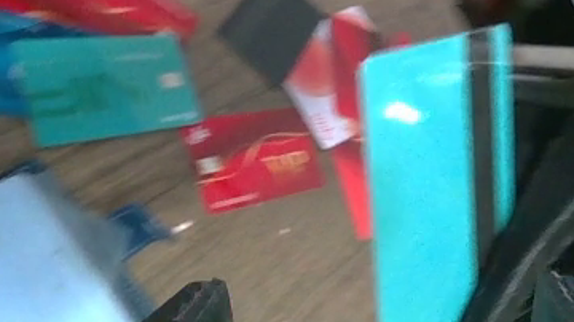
[request] Were this image turned on its side counterclockwise, would the teal credit card at (x=91, y=90) be shown below or above the red credit card at (x=254, y=158)?
A. above B. below
[reply] B
[request] Which way, left or right in the camera view, would the teal credit card at (x=91, y=90) need to slide to close the horizontal gap with the red credit card at (x=254, y=158)?
A. right B. left
[reply] A
